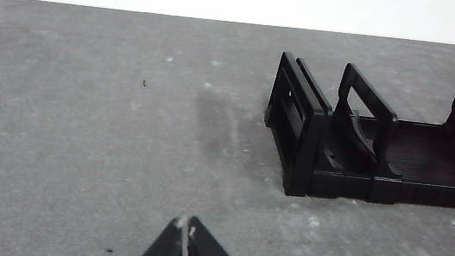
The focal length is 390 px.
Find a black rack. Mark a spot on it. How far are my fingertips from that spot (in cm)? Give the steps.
Where the fingertips would meet: at (188, 230), depth ~ 12.3 cm
Black rack: at (384, 159), depth ~ 31.7 cm
Forward = object depth - fingertip depth = 31.7 - 12.3 = 19.4 cm
Right of the fingertips ~ 15.9 cm
Down from the fingertips ~ -1.1 cm
Total distance = sqrt(forward**2 + right**2 + down**2) = sqrt(19.4**2 + 15.9**2 + (-1.1)**2) = 25.1 cm
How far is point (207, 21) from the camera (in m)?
0.702
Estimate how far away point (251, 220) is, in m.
0.292
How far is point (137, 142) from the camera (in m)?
0.361
